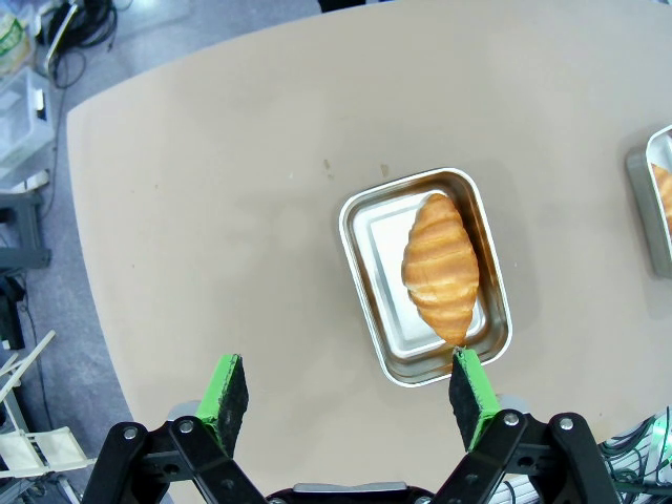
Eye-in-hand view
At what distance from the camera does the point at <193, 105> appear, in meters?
About 0.373 m.
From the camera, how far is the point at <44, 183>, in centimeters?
It's 124.2 cm away.
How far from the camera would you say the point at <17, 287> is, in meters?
The point at <17, 287> sits about 1.309 m away.
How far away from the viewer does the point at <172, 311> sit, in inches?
Close to 15.6 in.
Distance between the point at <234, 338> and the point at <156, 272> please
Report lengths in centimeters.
Somewhere around 11.4 cm.
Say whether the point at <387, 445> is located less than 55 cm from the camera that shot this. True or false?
True
